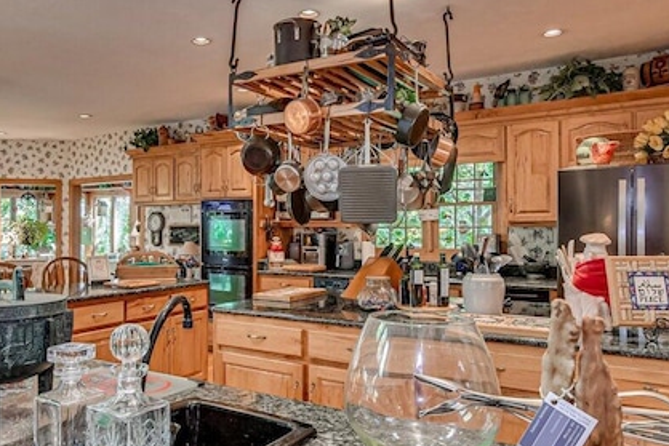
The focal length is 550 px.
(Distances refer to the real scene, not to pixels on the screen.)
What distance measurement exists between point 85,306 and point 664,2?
3.87 m

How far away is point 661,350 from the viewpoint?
216 cm

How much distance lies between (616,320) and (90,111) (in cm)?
543

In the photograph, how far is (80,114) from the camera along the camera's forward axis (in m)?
5.95

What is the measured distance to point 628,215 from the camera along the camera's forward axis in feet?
12.3

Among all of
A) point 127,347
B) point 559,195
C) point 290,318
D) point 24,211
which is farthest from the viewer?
point 24,211

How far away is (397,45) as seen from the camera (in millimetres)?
2137

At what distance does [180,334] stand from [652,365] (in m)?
2.93

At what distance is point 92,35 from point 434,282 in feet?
8.78

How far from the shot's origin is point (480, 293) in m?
2.75

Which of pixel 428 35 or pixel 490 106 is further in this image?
pixel 490 106

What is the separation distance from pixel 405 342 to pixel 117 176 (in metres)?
7.28

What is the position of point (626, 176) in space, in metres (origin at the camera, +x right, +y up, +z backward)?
(1.86, 0.31, -3.74)

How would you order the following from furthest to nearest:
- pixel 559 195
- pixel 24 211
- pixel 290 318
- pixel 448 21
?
1. pixel 24 211
2. pixel 559 195
3. pixel 448 21
4. pixel 290 318

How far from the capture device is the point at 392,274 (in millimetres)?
3024

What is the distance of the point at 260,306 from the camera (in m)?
3.00

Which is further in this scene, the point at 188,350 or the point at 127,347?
the point at 188,350

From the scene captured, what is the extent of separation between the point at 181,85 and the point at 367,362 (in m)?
4.37

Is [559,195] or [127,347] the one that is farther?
[559,195]

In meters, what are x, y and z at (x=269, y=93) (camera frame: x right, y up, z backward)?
(-0.31, 0.62, -2.56)

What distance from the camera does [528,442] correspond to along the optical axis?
0.67 metres

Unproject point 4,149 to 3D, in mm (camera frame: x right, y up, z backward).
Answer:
(-4935, 1095, -7687)

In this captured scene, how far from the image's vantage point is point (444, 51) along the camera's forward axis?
13.4 ft
